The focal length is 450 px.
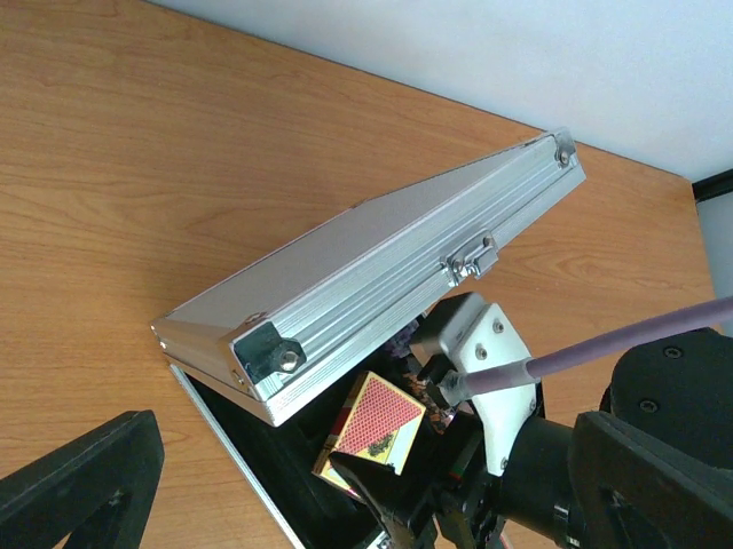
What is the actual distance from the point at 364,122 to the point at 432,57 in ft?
0.339

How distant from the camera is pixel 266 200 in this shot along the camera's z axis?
1.353 ft

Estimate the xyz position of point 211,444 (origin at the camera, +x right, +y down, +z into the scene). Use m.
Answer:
(-0.117, 0.130, 0.346)

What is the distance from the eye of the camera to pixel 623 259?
627 mm

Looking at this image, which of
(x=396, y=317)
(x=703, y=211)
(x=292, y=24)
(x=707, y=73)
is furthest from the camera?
(x=703, y=211)

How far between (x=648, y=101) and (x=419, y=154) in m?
0.311

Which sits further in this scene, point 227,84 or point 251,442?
point 227,84

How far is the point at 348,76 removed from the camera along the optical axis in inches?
19.13

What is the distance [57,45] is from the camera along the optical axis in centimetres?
36.3

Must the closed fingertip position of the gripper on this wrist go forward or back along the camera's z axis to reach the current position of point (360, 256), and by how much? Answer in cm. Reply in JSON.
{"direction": "forward", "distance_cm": 7.2}

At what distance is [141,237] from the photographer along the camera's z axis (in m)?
0.358

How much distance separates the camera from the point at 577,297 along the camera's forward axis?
0.567m

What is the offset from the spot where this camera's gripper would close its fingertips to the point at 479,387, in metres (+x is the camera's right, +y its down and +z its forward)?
(0.051, 0.015, 0.104)

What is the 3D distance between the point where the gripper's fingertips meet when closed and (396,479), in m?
0.152

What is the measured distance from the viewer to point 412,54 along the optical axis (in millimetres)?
478

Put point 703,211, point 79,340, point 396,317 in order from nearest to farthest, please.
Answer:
1. point 396,317
2. point 79,340
3. point 703,211

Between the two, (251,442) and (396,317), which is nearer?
(396,317)

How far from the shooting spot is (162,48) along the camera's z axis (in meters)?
0.401

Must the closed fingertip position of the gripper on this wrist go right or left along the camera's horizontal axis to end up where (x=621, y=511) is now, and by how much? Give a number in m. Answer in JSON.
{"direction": "right", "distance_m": 0.046}

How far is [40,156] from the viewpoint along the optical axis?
1.114 ft

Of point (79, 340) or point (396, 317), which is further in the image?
point (79, 340)

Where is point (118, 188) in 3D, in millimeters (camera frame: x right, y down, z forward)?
(-196, -72, 359)

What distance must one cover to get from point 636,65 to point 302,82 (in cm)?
37.2

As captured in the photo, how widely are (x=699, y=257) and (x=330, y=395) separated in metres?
0.672

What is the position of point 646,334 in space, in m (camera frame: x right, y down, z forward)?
(0.102, 0.021, 0.160)

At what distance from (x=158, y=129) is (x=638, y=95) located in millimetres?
550

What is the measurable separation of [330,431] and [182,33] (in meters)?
0.384
